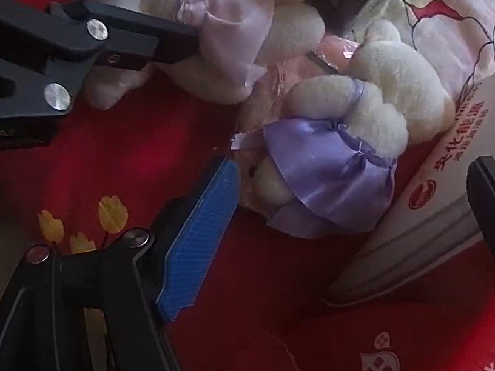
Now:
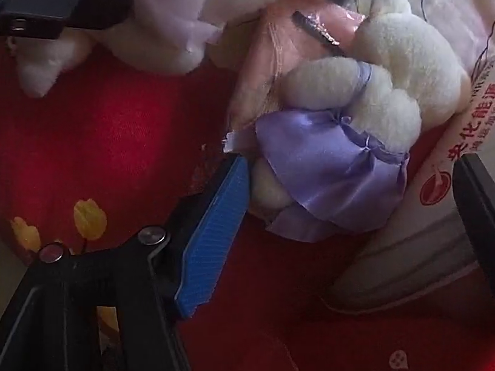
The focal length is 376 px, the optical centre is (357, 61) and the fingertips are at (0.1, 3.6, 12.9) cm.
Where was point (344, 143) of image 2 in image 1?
[340, 146]
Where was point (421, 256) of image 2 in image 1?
[407, 251]
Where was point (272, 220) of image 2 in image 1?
[272, 215]
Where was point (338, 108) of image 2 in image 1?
[335, 118]
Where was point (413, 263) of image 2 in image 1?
[400, 257]
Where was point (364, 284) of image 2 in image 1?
[357, 279]
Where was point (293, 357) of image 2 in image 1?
[291, 350]
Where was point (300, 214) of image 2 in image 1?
[299, 210]
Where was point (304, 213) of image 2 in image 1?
[303, 209]
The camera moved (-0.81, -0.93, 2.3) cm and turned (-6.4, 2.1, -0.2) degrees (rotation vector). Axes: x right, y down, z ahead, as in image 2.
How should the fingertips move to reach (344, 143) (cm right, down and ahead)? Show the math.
In image 1: (340, 146)
Lens distortion: small
Corrected for the turn = (340, 146) rotated by (6.4, -2.1, 0.2) degrees = (326, 103)
Disparity in y = 103 - 143 = -40 px
Pixels from centre = 103 - 61 = 42 px
Depth = (focal length * move down - pixels from centre * move ahead) / disparity = (376 * (-0.93) - 42 * 2.3) / (-40) = (-349.68 - 96.6) / (-40) = -446.28 / (-40) = 11.2 cm
Right of the camera = (x - centre x) * depth / focal length = (344 - 357) * 11.2 / 376 = -0.4 cm
Down from the camera = (y - centre y) * depth / focal length = (143 - 61) * 11.2 / 376 = 2.4 cm
Offset = (right, down, depth) - fingertips = (-0.4, 2.4, 11.2) - (0.1, 3.6, 12.9) = (-0.5, -1.2, -1.7) cm
Would the fingertips close on that exact spot? maybe
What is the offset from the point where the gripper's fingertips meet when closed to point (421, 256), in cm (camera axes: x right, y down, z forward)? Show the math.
In image 1: (407, 251)
Lens distortion: large, but it mostly cancels out here
Corrected for the turn = (407, 251) rotated by (6.4, -2.1, 0.2) degrees = (390, 200)
Disparity in y = 200 - 256 = -56 px
Pixels from centre = 200 - 61 = 139 px
Depth = (focal length * move down - pixels from centre * move ahead) / disparity = (376 * (-0.93) - 139 * 2.3) / (-56) = (-349.68 - 319.7) / (-56) = -669.38 / (-56) = 12.0 cm
Right of the camera: about 2.3 cm
Down from the camera: about 7.0 cm
Offset = (right, down, depth) - fingertips = (2.3, 7.0, 12.0) - (0.1, 3.6, 12.9) = (2.2, 3.4, -0.9) cm
Would the fingertips close on that exact spot? no
